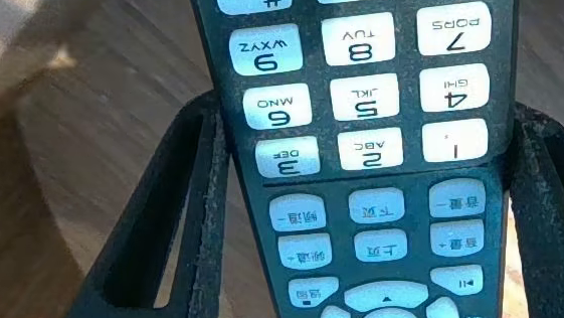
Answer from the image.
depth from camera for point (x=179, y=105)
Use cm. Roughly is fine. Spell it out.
twenty-one centimetres
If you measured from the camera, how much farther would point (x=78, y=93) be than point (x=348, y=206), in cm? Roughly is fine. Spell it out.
nine centimetres
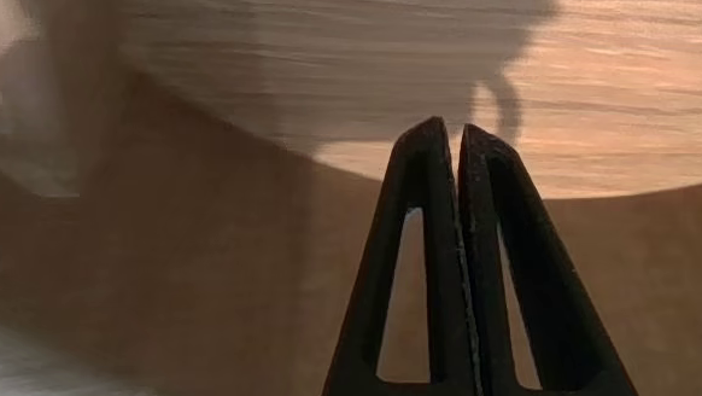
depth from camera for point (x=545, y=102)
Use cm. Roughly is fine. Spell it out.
twenty-four centimetres
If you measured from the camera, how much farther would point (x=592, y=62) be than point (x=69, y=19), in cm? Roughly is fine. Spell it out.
five centimetres
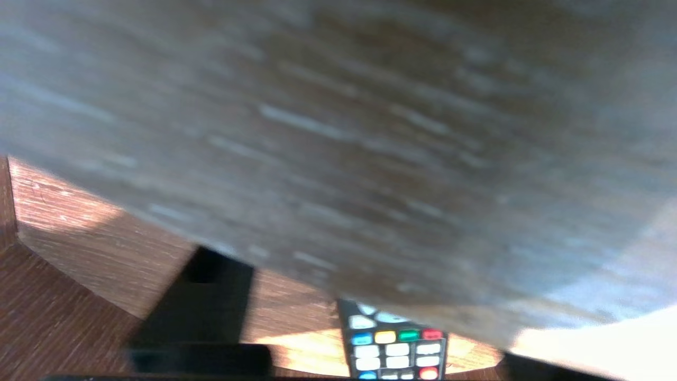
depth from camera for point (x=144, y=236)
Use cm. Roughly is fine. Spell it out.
fifteen centimetres
